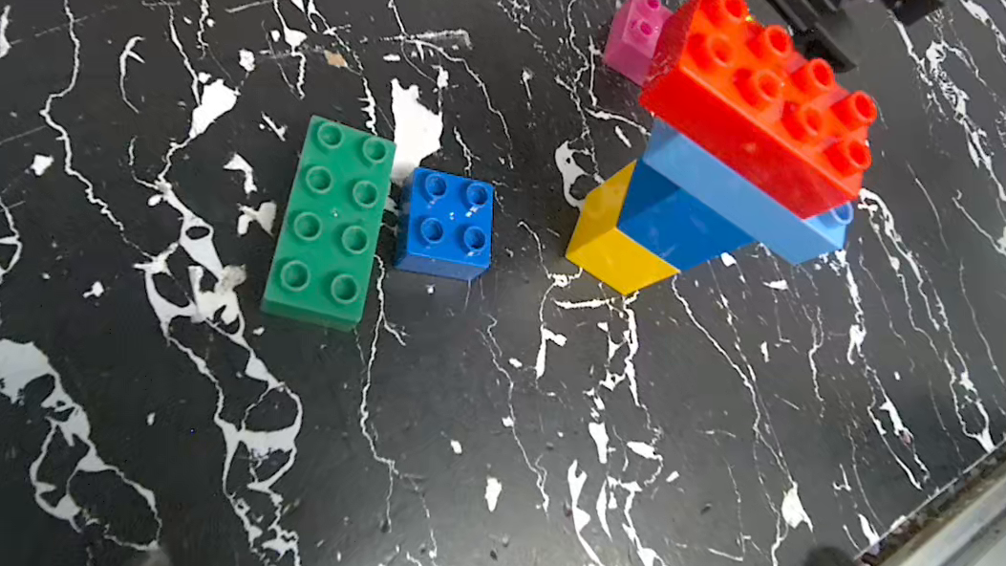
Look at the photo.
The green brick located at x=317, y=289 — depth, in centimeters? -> Roughly 20.6 cm
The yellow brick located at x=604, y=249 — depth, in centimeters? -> Roughly 24.9 cm
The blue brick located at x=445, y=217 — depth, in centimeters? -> Roughly 23.1 cm
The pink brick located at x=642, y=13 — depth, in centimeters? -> Roughly 29.7 cm
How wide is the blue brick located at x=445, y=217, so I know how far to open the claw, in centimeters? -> Roughly 3.3 cm
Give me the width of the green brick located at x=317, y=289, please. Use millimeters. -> Roughly 30 mm
